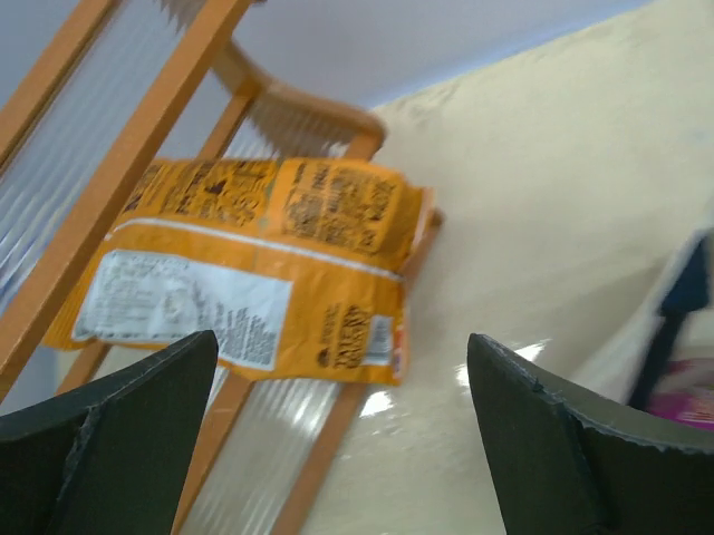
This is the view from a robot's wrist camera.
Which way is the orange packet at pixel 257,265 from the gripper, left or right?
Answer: left
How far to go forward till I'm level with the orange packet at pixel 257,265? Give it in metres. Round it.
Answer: 0.12
